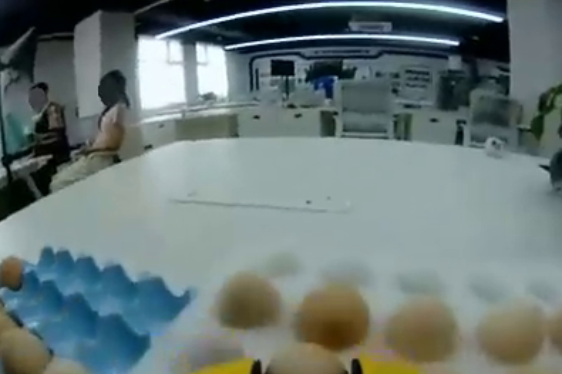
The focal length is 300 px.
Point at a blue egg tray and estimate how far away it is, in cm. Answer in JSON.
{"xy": [98, 317], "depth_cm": 15.8}
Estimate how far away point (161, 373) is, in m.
0.124
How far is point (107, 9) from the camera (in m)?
2.636
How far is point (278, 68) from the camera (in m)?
5.100
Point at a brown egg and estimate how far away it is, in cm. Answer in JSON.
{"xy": [333, 313], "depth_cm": 14.8}
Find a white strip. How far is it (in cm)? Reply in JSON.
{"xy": [244, 46], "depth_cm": 574.7}
